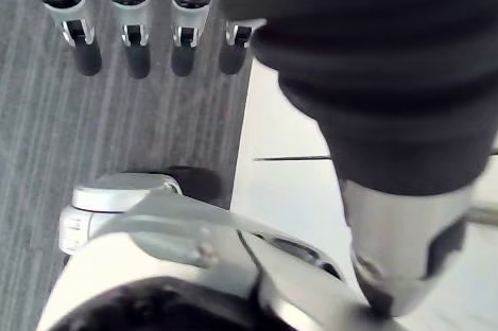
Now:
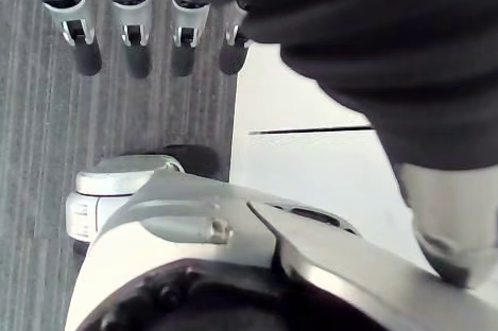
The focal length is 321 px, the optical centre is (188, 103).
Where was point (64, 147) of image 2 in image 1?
[69, 160]
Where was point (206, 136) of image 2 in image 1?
[210, 160]
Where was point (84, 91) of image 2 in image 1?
[94, 107]
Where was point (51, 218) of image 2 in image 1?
[48, 230]
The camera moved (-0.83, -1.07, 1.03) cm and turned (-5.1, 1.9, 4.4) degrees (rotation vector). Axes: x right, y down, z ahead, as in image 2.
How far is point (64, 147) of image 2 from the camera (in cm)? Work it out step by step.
Same point in image 1: (69, 160)
Lens distortion: small
Without the rotation = (69, 160) rotated by (5.1, -1.9, -4.4) degrees = (62, 141)
Parallax in y = 141 − 147 = -6 px, too small to triangulate
Estimated depth ≈ 56.2 cm
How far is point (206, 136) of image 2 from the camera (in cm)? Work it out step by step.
Same point in image 1: (210, 160)
Lens distortion: small
Without the rotation = (210, 160) rotated by (5.1, -1.9, -4.4) degrees = (202, 129)
Parallax in y = 129 − 136 = -7 px, too small to triangulate
Estimated depth ≈ 58.2 cm
